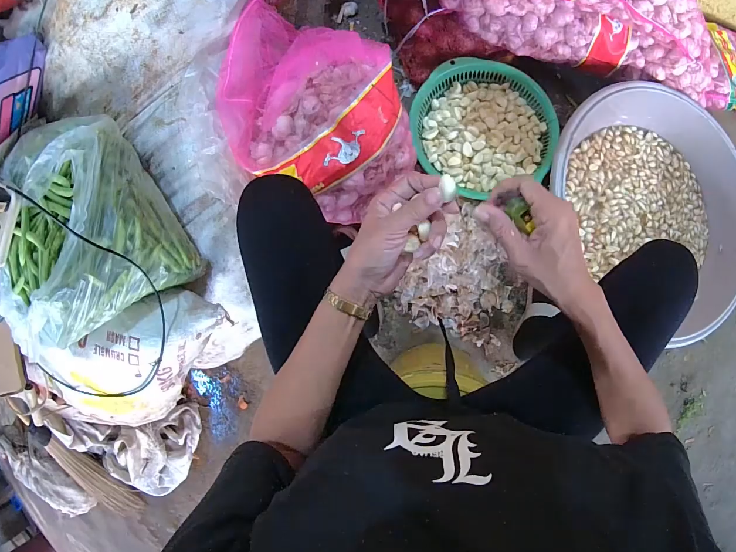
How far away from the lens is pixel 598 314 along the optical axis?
0.279m

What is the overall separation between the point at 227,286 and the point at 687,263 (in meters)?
0.708

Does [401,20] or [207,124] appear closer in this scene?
[207,124]

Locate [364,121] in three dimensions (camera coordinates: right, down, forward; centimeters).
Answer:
(-1.1, -24.1, 53.2)

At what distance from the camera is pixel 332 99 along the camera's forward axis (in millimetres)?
567

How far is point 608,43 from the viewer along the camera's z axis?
520 mm

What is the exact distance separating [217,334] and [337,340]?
41.2 centimetres

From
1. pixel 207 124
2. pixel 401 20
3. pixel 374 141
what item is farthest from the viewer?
pixel 401 20

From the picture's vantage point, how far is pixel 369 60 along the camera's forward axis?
526 mm

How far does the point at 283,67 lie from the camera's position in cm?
54.1

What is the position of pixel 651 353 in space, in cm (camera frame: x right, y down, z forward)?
(35.6, 10.0, 35.0)

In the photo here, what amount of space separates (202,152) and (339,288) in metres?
0.320

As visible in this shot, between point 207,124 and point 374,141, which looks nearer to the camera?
point 207,124

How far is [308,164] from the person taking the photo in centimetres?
55.9

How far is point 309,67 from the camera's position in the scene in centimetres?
55.7

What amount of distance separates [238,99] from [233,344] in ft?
1.545

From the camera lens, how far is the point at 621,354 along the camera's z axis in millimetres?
278

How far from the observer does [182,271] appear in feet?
1.683

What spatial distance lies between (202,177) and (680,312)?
2.264 ft

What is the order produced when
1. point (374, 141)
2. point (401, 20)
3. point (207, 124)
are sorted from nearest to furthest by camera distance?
point (207, 124), point (374, 141), point (401, 20)

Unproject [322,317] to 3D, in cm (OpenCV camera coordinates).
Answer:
(-4.5, 4.0, 35.5)

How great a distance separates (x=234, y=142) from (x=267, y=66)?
143 millimetres
